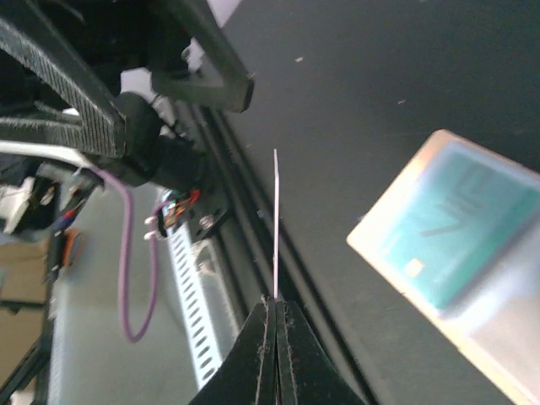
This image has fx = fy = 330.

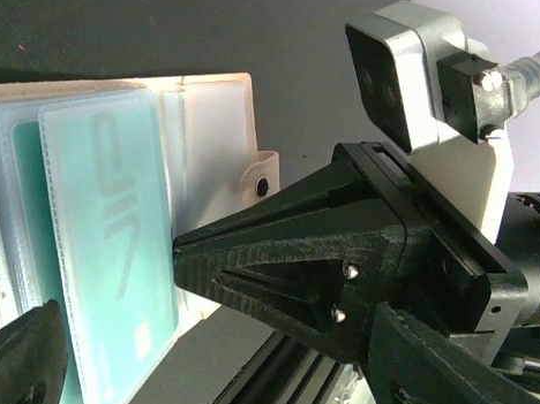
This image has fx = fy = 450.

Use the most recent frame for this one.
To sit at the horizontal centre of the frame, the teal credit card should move right.
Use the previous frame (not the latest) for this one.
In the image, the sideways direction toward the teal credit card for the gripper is right.
